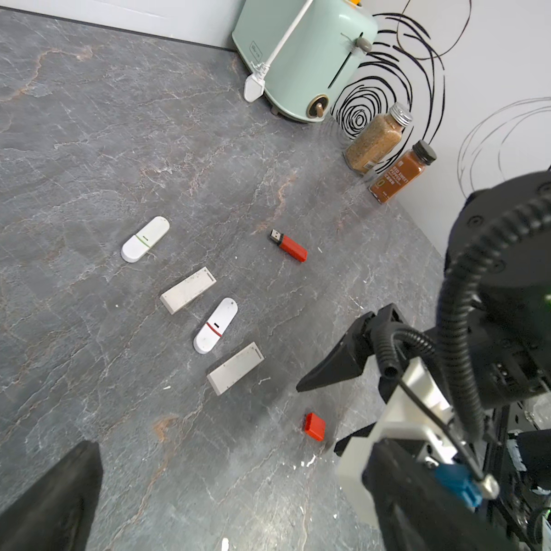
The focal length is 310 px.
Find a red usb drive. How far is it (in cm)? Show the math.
Position in the image: (287, 244)
Opposite edges: (270, 232), (306, 258)
Size in pixels = √((306 − 270)² + (258 − 232)²) = 44 px
True size ≈ 5.4 cm
Depth = focal length × true size / size in pixels = 310 × 5.4 / 44 = 38.0 cm
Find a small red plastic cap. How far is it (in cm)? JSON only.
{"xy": [314, 425], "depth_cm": 27.8}
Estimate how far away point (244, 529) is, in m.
0.217
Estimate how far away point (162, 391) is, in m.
0.232
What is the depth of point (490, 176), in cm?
58.1
